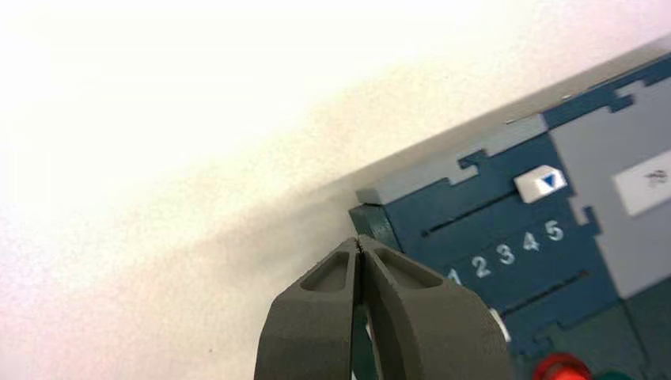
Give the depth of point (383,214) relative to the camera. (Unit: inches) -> Somewhere near 7.4 in.
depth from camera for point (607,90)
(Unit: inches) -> 7.8 in.
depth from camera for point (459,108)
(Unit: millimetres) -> It's roughly 279 mm from the lens.
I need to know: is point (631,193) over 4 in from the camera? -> Yes.
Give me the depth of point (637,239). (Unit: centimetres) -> Around 19.4 cm.
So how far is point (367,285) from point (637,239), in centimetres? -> Straight line: 17.8 cm.
